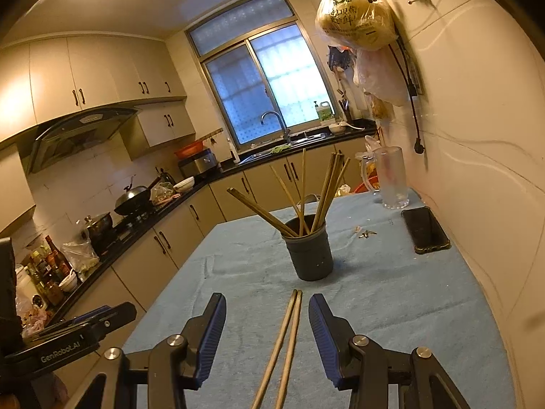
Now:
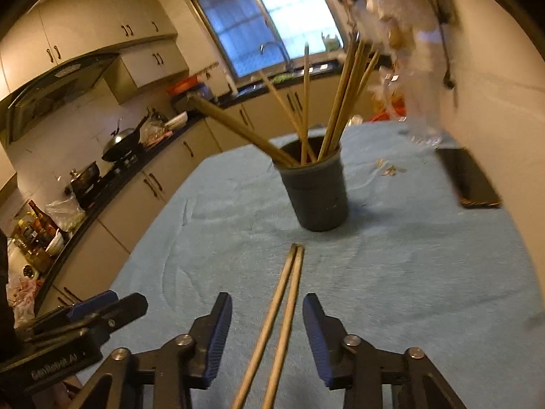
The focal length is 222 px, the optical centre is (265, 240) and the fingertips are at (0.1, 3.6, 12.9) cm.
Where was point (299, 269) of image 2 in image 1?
[299, 305]
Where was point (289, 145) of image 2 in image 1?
[291, 222]
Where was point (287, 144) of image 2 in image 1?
[289, 221]
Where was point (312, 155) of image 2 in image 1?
[307, 229]
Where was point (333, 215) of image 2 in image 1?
[322, 269]
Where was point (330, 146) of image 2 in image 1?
[319, 222]
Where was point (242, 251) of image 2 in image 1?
[257, 296]
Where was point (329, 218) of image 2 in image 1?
[319, 271]
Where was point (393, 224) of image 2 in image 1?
[364, 272]
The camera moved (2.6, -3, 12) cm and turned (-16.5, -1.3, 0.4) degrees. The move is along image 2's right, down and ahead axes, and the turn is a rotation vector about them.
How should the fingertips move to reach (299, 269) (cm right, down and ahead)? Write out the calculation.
Match in image 1: (299, 305)
Lens distortion: too large to triangulate
Depth ≈ 24.3 cm
Right of the camera = (x - centre x) * depth / focal length = (299 - 265) * 24.3 / 222 = 3.7 cm
Down from the camera = (y - centre y) * depth / focal length = (269 - 240) * 24.3 / 222 = 3.2 cm
Offset = (right, down, depth) - fingertips = (3.7, 3.2, 24.3) - (0.1, 3.6, 12.9) = (3.6, -0.4, 11.4) cm
Between the fingers? no
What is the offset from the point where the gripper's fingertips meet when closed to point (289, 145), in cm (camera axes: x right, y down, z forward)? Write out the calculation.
Match in image 1: (291, 222)
Lens distortion: small
With the camera's turn undone = (291, 222) rotated by (16.5, 1.3, -0.4) degrees = (298, 154)
Shift in x = 298 - 289 = 9 px, too small to triangulate
Depth ≈ 25.9 cm
Right of the camera ≈ 3.0 cm
Down from the camera ≈ -11.9 cm
Offset = (right, down, depth) - fingertips = (3.0, -11.9, 25.9) - (0.1, 3.6, 12.9) = (2.9, -15.5, 13.0) cm
Between the fingers? no
